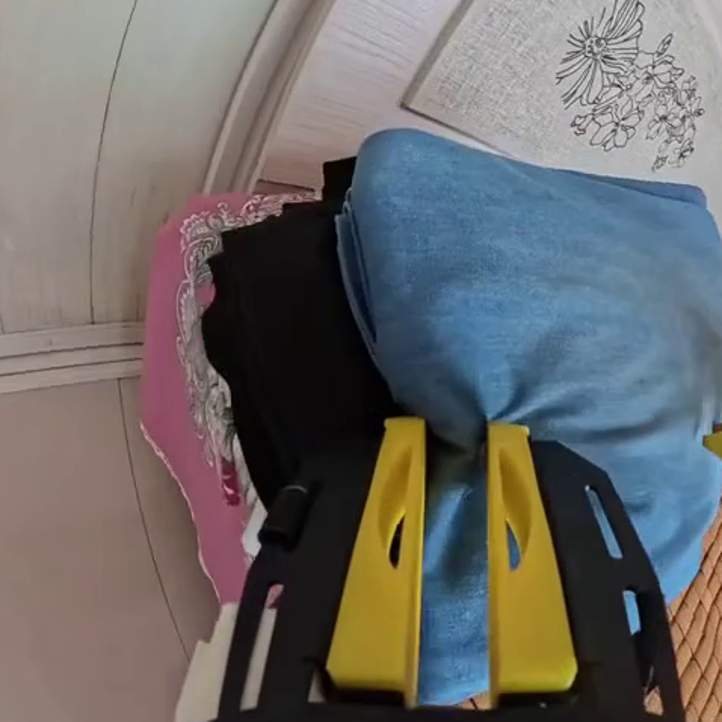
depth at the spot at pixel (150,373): 22 in.
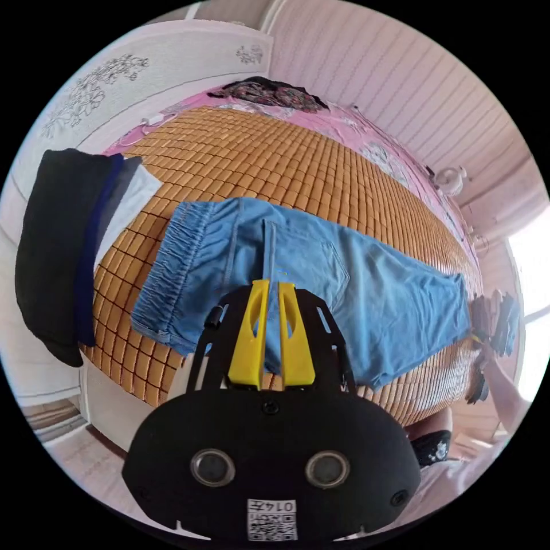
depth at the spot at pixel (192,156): 12 in.
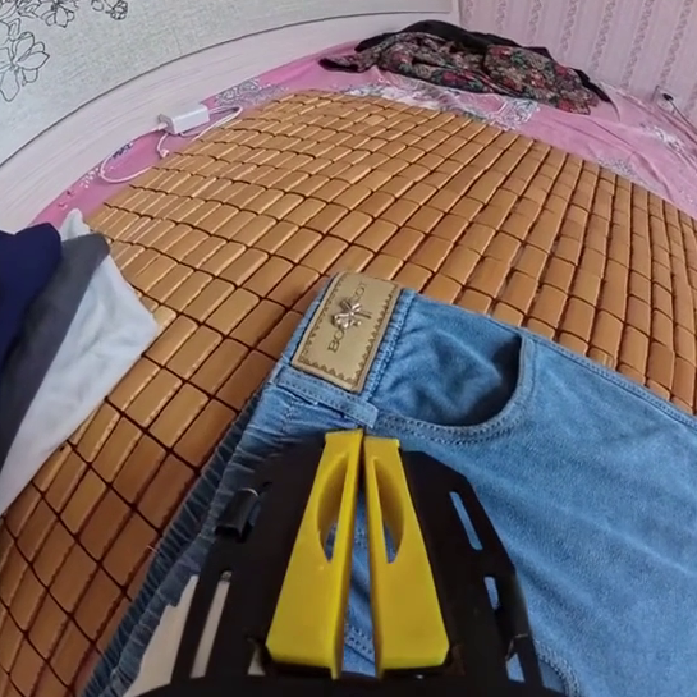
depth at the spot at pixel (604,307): 10 in.
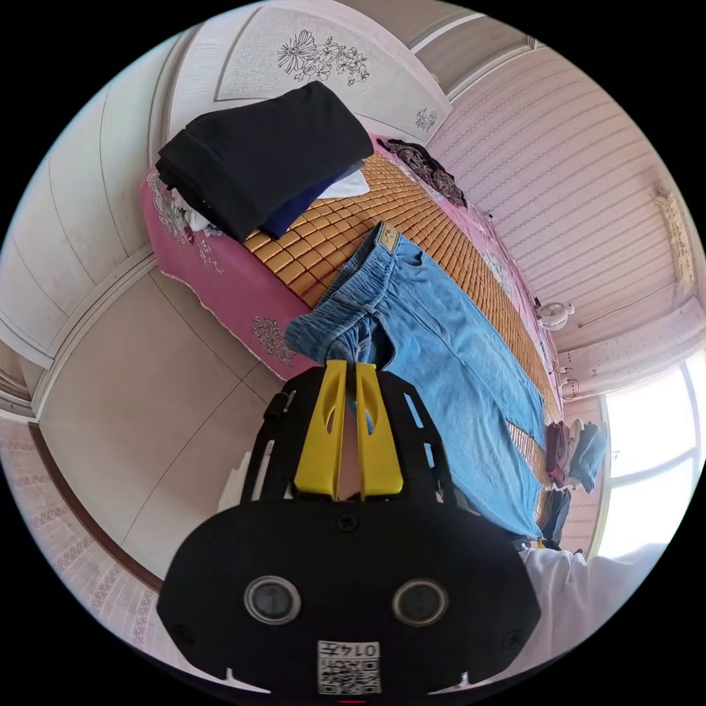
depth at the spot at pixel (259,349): 20 in.
